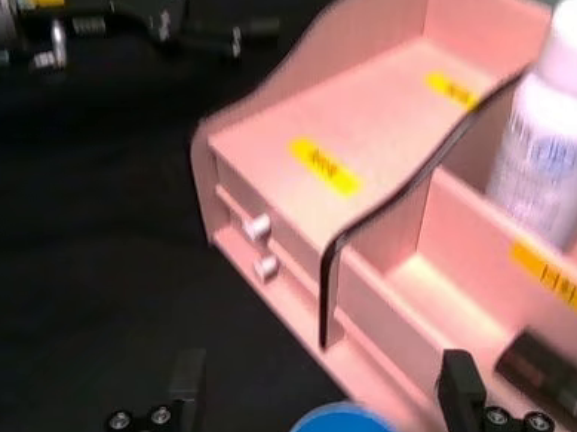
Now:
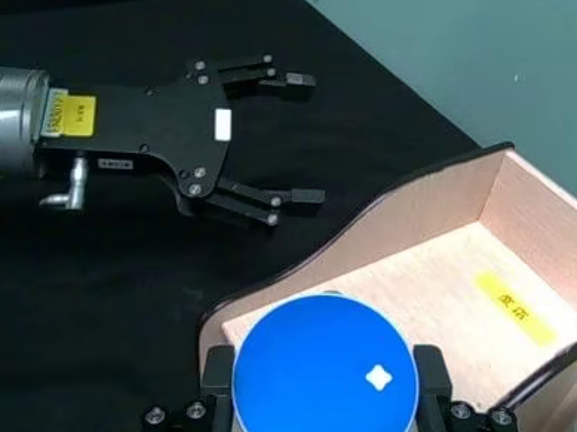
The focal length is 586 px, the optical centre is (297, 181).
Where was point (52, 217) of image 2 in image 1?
[41, 118]
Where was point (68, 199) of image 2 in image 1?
[54, 58]
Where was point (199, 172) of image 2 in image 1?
[165, 17]
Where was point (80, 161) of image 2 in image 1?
[57, 22]
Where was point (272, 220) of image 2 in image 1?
[236, 50]
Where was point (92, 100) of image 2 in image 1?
out of view
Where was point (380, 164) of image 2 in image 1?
hidden
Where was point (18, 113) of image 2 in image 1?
out of view
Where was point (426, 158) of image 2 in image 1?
hidden
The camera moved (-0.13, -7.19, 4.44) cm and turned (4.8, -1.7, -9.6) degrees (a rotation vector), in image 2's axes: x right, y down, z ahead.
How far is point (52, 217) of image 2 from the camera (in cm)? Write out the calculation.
Match in image 1: (41, 118)
Lens distortion: small
Corrected for the turn = (41, 118) rotated by (-4.8, 1.7, 9.6) degrees = (73, 128)
Disparity in y = 128 − 217 = -89 px
Pixels from centre = 128 − 181 = -53 px
Depth = (focal length × move down − pixels from centre × move ahead) / disparity = (586 × (-7.19) − (-53) × 4.44) / (-89) = (-4213.34 − (-235.32)) / (-89) = -3978.02 / (-89) = 44.7 cm
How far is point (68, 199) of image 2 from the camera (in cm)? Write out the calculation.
Match in image 1: (54, 58)
Lens distortion: small
Corrected for the turn = (54, 58) rotated by (-4.8, 1.7, 9.6) degrees = (97, 73)
Disparity in y = 73 − 199 = -126 px
Pixels from centre = 73 − 181 = -108 px
Depth = (focal length × move down − pixels from centre × move ahead) / disparity = (586 × (-7.19) − (-108) × 4.44) / (-126) = (-4213.34 − (-479.52)) / (-126) = -3733.82 / (-126) = 29.6 cm
